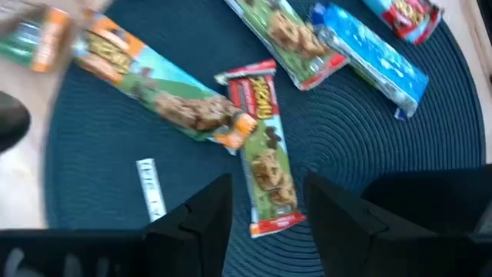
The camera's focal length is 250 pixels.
<question>Is the red bar at (265, 150) positioned less than 3 cm from the arm's fingertips? Reply YES or NO.</question>
<answer>NO</answer>
